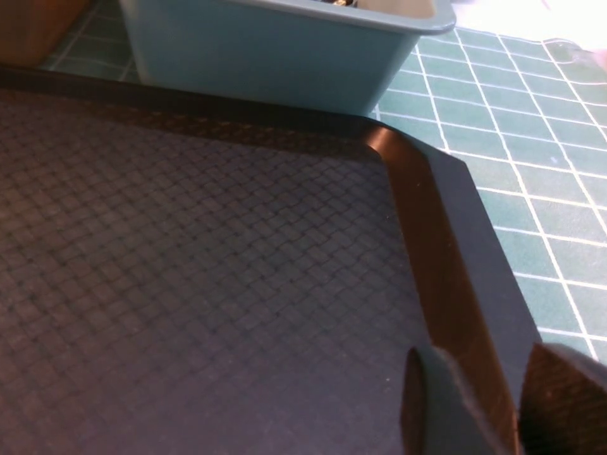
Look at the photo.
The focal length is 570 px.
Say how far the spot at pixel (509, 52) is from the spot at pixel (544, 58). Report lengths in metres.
0.037

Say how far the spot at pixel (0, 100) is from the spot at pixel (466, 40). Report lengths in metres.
0.443

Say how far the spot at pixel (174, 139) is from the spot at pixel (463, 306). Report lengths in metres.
0.196

